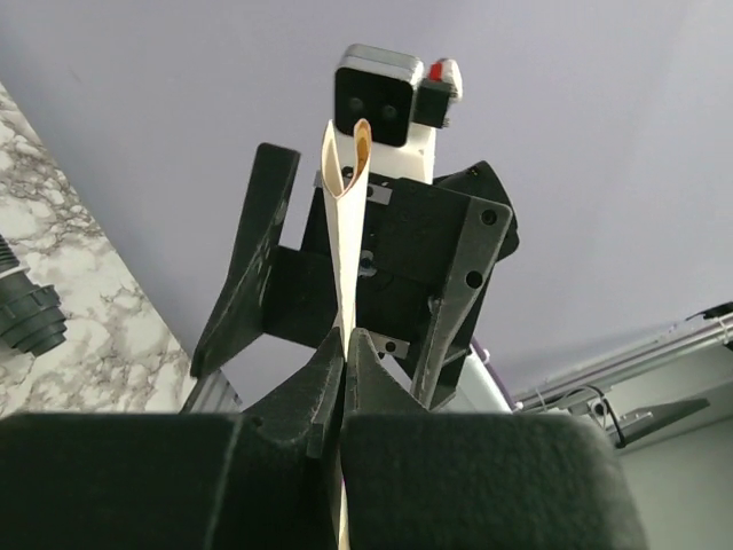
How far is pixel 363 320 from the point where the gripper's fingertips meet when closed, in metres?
0.11

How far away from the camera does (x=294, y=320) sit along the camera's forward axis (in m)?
0.24

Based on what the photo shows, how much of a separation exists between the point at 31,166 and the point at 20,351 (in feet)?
0.87

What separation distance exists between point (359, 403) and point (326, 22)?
2.122 feet

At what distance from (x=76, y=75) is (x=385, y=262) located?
63.5cm

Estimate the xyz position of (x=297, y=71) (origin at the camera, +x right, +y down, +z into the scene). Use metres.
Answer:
(-0.103, -0.295, 0.631)

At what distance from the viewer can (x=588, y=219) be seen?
720mm

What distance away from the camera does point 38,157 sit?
0.60 m

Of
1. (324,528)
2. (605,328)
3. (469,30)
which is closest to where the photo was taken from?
(324,528)

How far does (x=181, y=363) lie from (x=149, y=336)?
0.254ft

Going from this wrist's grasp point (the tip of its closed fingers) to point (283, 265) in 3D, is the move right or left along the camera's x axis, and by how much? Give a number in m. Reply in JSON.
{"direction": "left", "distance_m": 0.040}

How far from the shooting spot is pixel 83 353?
53.5cm

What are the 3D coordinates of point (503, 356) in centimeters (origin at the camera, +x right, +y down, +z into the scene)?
(24.1, 13.8, 81.2)

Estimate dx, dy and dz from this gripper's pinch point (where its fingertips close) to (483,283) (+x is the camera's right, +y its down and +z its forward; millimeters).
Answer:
(59, -17, 59)

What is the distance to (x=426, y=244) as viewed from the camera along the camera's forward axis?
233 millimetres

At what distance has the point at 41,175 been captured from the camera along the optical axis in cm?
59.0

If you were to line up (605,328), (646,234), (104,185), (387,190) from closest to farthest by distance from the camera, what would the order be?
(387,190)
(104,185)
(646,234)
(605,328)

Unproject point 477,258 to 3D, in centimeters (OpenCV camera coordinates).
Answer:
(5.0, -1.0, 21.1)

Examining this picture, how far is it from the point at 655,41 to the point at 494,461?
0.79 meters

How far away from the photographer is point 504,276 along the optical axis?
753 mm

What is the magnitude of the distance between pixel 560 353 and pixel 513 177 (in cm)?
34.0

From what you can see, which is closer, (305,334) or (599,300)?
(305,334)

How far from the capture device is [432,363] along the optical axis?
0.594 feet

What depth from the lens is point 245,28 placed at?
0.61 metres

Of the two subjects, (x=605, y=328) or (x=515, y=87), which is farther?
(x=605, y=328)

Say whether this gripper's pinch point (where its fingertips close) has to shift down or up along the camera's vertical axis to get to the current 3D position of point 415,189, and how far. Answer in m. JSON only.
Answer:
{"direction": "up", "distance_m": 0.065}

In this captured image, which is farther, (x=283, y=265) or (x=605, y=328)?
(x=605, y=328)
